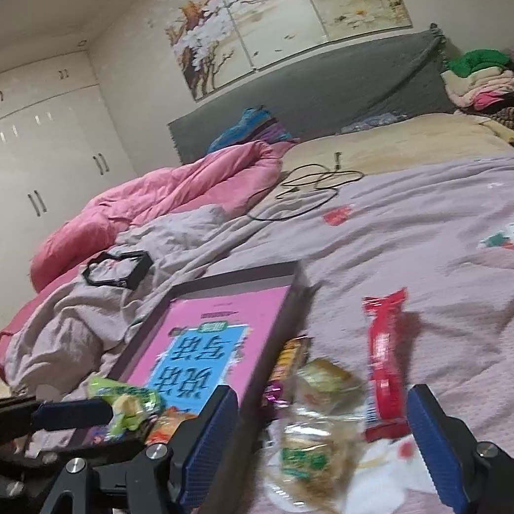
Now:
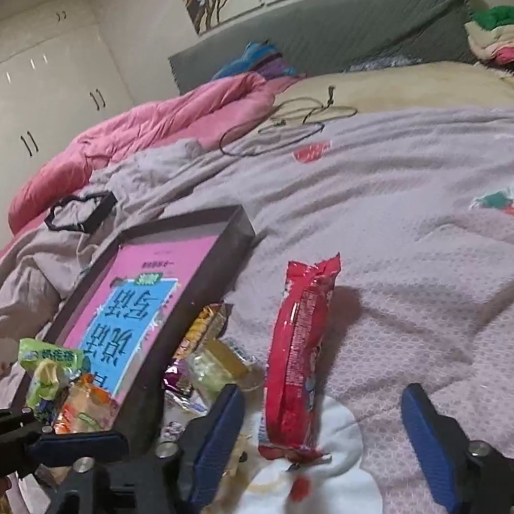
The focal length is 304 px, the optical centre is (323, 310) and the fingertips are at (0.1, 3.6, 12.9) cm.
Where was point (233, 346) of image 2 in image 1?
[333, 361]
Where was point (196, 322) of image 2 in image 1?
[283, 352]
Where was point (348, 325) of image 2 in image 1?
[414, 337]
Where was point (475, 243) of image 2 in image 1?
[488, 272]
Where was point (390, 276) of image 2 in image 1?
[437, 302]
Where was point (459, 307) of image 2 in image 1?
[486, 315]
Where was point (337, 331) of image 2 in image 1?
[406, 342]
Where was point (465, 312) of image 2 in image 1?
[491, 318]
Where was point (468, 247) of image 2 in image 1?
[484, 276]
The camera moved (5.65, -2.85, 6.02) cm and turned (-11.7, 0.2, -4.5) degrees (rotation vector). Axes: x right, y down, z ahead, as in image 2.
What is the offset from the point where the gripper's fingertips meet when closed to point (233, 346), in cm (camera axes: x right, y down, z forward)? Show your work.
In image 1: (333, 361)
Lens distortion: small
Corrected for the turn = (333, 361) rotated by (11.7, -0.2, 4.5) degrees = (330, 299)
Shift in x = 330 − 233 = 97 px
Pixels from centre = 330 − 323 = 7 px
Depth = (focal length × move right − pixels from centre × move ahead) / shift = (304 × 5.65 − 7 × 6.02) / 97 = (1717.6 − 42.14) / 97 = 1675.46 / 97 = 17.3 cm
Right of the camera ≈ -5.3 cm
Down from the camera ≈ 2.1 cm
From the fingertips = (right, down, depth) − fingertips = (-5.3, 2.1, 17.3) − (0.1, 3.6, 12.9) = (-5.4, -1.5, 4.4) cm
Between the fingers? no
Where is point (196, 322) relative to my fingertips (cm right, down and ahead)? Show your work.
In image 1: (283, 352)
Lens distortion: too large to triangulate
Estimated depth ≈ 20.8 cm
Right of the camera ≈ -9.3 cm
Down from the camera ≈ 0.9 cm
From the fingertips = (right, down, depth) − fingertips = (-9.3, 0.9, 20.8) − (0.1, 3.6, 12.9) = (-9.4, -2.7, 7.9) cm
Between the fingers? no
